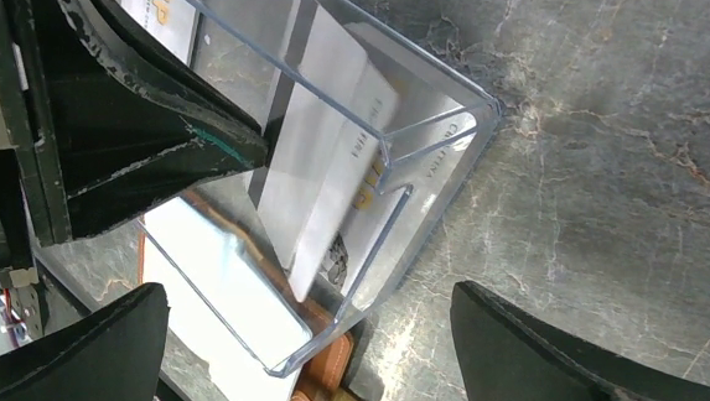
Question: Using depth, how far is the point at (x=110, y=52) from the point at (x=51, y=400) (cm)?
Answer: 8.6 cm

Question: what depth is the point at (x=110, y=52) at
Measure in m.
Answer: 0.130 m

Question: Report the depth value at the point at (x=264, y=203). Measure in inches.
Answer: 9.6 in

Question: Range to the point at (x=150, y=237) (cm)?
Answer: 30.4 cm

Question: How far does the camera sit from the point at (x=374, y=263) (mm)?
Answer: 212 mm

